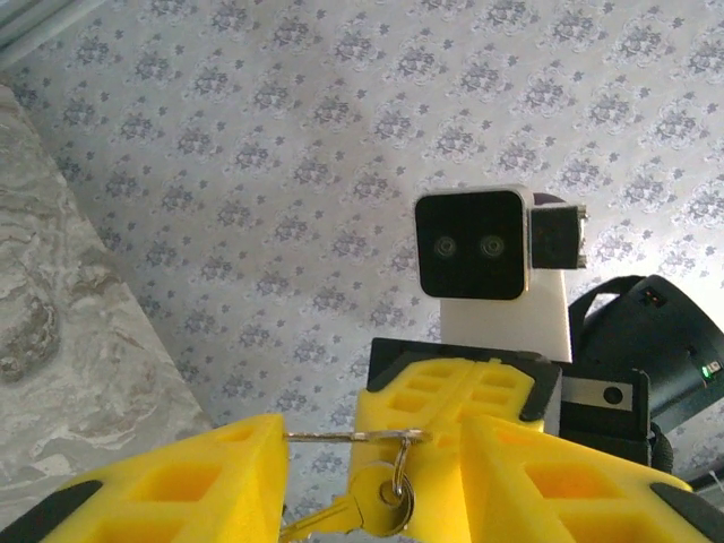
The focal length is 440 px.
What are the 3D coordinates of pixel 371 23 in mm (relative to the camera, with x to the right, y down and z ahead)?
(16, -324, 576)

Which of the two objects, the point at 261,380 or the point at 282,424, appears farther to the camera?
the point at 261,380

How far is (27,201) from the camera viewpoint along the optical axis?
50.7cm

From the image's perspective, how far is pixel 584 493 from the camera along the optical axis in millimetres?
69

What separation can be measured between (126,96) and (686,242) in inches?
30.91

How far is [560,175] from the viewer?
22.83 inches

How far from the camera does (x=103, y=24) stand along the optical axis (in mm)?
603

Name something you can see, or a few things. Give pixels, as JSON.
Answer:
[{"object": "small silver key", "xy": [360, 511]}, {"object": "ring", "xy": [355, 434]}]

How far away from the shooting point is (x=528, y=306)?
15.0 cm

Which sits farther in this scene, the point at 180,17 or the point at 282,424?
the point at 180,17

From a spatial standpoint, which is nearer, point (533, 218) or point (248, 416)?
point (533, 218)

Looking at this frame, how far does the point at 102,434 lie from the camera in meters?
0.464

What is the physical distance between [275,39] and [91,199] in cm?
35.0

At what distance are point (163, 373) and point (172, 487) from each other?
1.904 ft

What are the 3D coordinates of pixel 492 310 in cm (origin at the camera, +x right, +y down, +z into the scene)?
(4.6, 1.4, 15.5)

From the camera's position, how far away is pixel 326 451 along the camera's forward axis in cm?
66.5

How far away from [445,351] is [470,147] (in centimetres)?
48.6

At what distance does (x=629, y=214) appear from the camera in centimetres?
57.8
